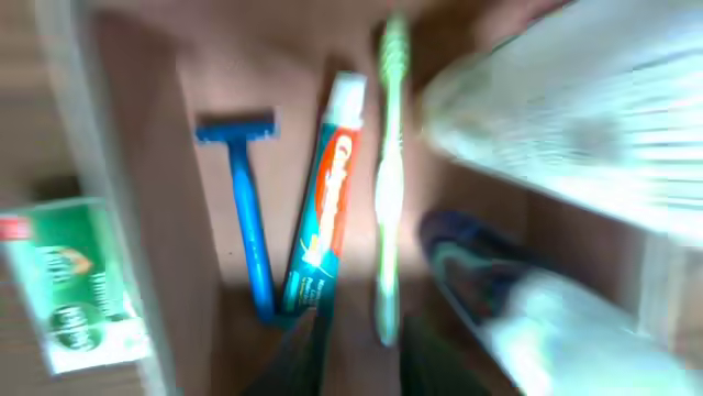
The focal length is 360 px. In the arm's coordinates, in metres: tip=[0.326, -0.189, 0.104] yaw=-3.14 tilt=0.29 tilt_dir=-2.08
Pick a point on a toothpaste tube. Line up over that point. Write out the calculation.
Toothpaste tube: pixel (323, 210)
Spot straight below the gripper: (324, 221)
Error right in the picture: about -0.001 m
Error up in the picture: about 0.006 m
Picture right, in the arm's axes = (cos(yaw), sin(yaw)) = (cos(-3.14), sin(-3.14)) = (-1.000, -0.002)
Picture up, in the arm's axes = (-sin(yaw), cos(yaw)) = (0.002, -1.000)
Move = error right * picture right + error up * picture up = -0.001 * (-1.000, -0.002) + 0.006 * (0.002, -1.000) = (0.001, -0.006) m
Goal = tip + move = (0.326, -0.189) + (0.001, -0.006) = (0.327, -0.195) m
Length of the move = sqrt(0.001^2 + (-0.006)^2) = 0.006 m
Lined up before moving (within 0.02 m)? 0.006 < 0.02, so yes
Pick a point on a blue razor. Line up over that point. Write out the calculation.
Blue razor: pixel (248, 220)
Spot straight below the gripper: (324, 221)
Error right in the picture: about -0.041 m
Error up in the picture: about 0.001 m
Picture right, in the arm's axes = (cos(yaw), sin(yaw)) = (cos(-3.14), sin(-3.14)) = (-1.000, -0.002)
Picture up, in the arm's axes = (-sin(yaw), cos(yaw)) = (0.002, -1.000)
Move = error right * picture right + error up * picture up = -0.041 * (-1.000, -0.002) + 0.001 * (0.002, -1.000) = (0.041, -0.001) m
Goal = tip + move = (0.326, -0.189) + (0.041, -0.001) = (0.367, -0.190) m
Length of the move = sqrt(0.041^2 + (-0.001)^2) = 0.041 m
Lined up before moving (within 0.02 m)? 0.041 >= 0.02, so no
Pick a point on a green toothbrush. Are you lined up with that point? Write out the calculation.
Green toothbrush: pixel (388, 187)
Spot straight below the gripper: (324, 221)
Error right in the picture: about 0.038 m
Error up in the picture: about 0.017 m
Picture right, in the arm's axes = (cos(yaw), sin(yaw)) = (cos(-3.14), sin(-3.14)) = (-1.000, -0.002)
Picture up, in the arm's axes = (-sin(yaw), cos(yaw)) = (0.002, -1.000)
Move = error right * picture right + error up * picture up = 0.038 * (-1.000, -0.002) + 0.017 * (0.002, -1.000) = (-0.038, -0.017) m
Goal = tip + move = (0.326, -0.189) + (-0.038, -0.017) = (0.288, -0.206) m
Length of the move = sqrt((-0.038)^2 + (-0.017)^2) = 0.042 m
Lined up (within 0.02 m)? 0.042 >= 0.02, so no
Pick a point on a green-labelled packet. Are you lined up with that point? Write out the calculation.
Green-labelled packet: pixel (78, 284)
Spot straight below the gripper: (324, 221)
Error right in the picture: about -0.119 m
Error up in the picture: about -0.023 m
Picture right, in the arm's axes = (cos(yaw), sin(yaw)) = (cos(-3.14), sin(-3.14)) = (-1.000, -0.002)
Picture up, in the arm's axes = (-sin(yaw), cos(yaw)) = (0.002, -1.000)
Move = error right * picture right + error up * picture up = -0.119 * (-1.000, -0.002) + (-0.023) * (0.002, -1.000) = (0.119, 0.023) m
Goal = tip + move = (0.326, -0.189) + (0.119, 0.023) = (0.445, -0.166) m
Length of the move = sqrt(0.119^2 + 0.023^2) = 0.121 m
Lined up (within 0.02 m)? 0.121 >= 0.02, so no
